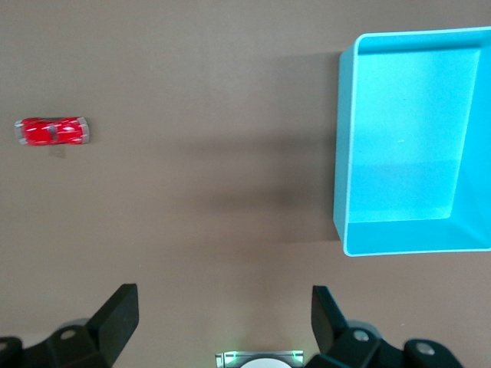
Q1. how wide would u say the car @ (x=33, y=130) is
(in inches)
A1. Around 1.7 inches

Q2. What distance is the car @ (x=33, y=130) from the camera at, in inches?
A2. Around 19.1 inches

